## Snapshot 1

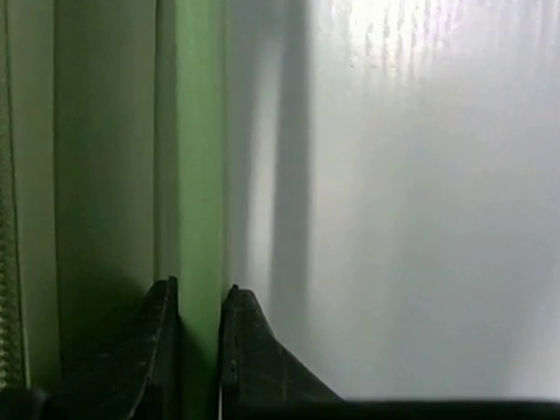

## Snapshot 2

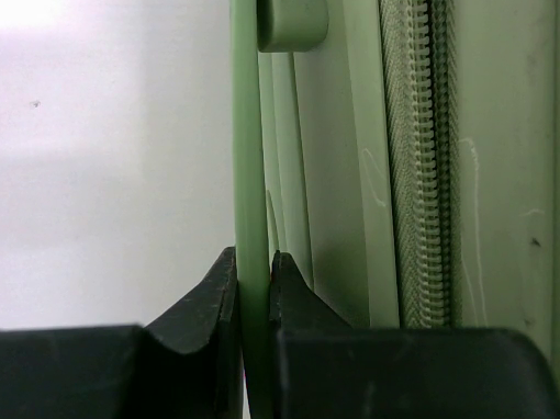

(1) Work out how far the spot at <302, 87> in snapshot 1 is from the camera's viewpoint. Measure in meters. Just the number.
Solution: 0.193
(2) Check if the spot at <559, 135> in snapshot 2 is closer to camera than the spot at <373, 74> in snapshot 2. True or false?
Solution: True.
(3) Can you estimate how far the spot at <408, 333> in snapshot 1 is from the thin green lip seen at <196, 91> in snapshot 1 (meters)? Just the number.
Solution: 0.124
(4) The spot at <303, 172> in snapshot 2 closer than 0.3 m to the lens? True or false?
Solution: True.
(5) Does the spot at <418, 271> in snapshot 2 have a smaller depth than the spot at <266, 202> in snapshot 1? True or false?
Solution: True.
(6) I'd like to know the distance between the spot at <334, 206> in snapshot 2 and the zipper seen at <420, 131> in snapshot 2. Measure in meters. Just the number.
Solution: 0.053
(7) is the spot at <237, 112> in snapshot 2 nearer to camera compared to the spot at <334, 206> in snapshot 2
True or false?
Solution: True.
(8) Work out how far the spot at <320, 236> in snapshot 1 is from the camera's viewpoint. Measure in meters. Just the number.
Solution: 0.201
